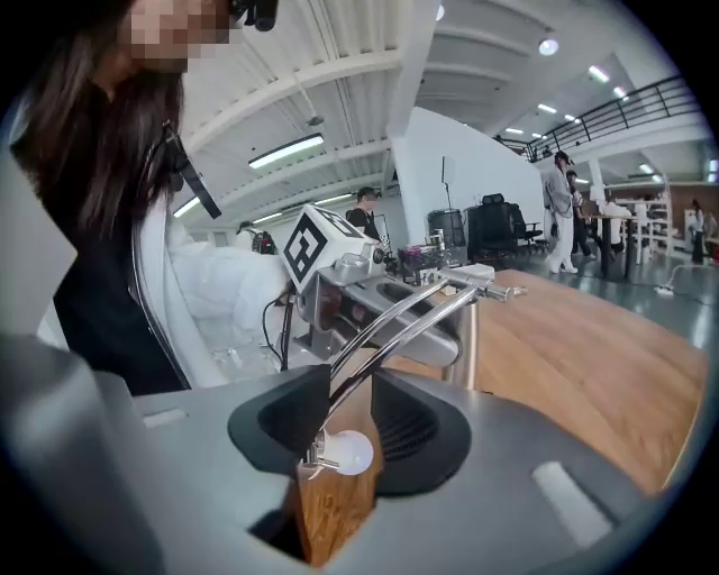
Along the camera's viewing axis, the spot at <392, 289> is 18 cm out.
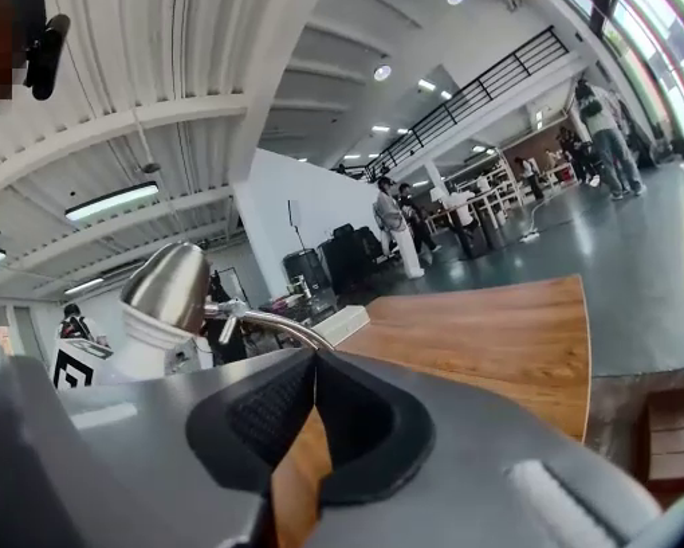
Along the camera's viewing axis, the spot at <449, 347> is 55 cm out.
